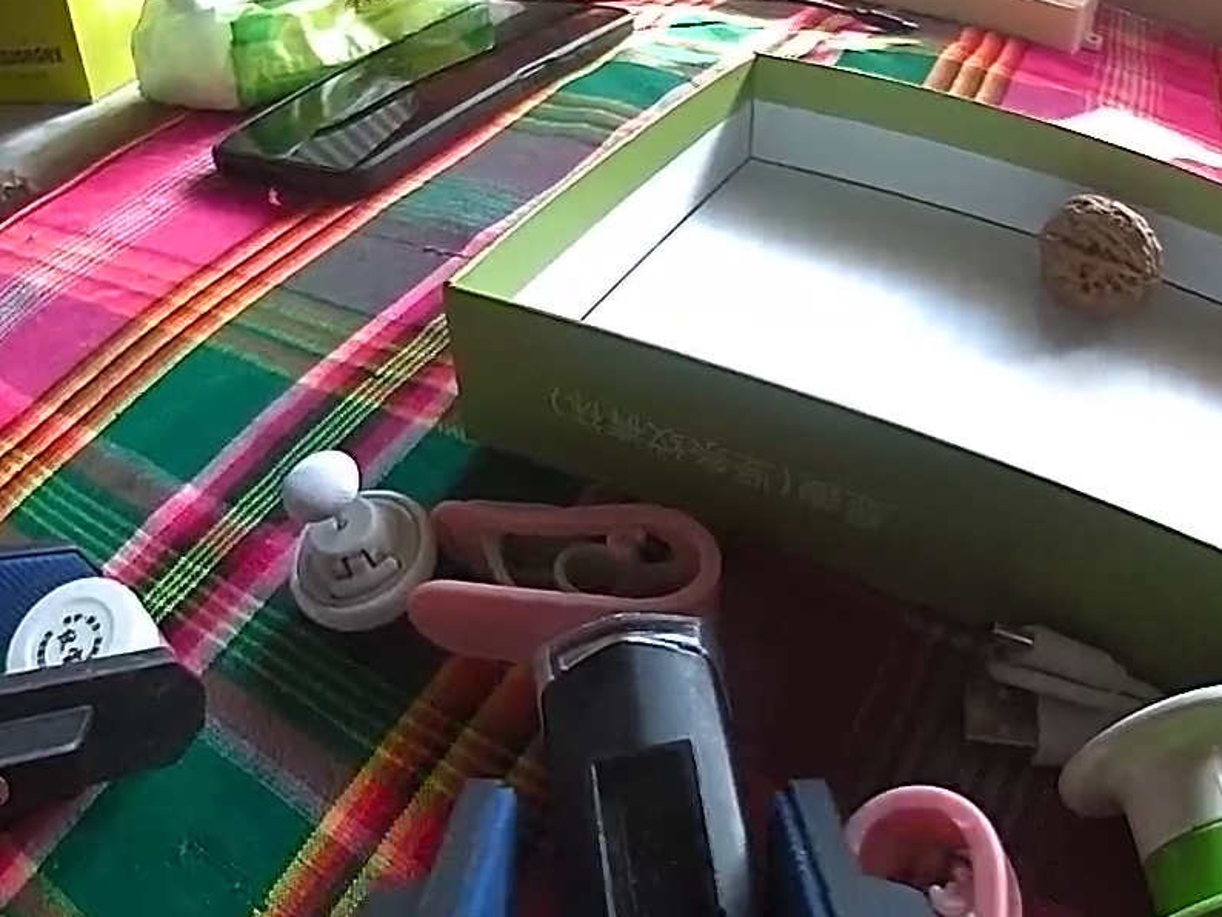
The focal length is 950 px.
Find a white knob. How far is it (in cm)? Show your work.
Location: (353, 563)
Edges: (296, 546), (433, 533)
Size in the image = √((433 − 296)² + (546 − 533)²) = 138 px
Actual size ≈ 2.3 cm
Depth = focal length × actual size ÷ size in the image = 950 × 2.3 ÷ 138 = 15.8 cm
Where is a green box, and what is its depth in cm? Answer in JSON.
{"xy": [796, 448], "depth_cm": 14.2}
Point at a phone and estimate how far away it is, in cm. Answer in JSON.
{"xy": [411, 102], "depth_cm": 28.3}
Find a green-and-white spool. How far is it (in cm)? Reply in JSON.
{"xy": [1196, 817], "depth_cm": 10.5}
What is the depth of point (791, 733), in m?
0.143
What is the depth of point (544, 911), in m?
0.125
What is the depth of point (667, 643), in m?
0.126
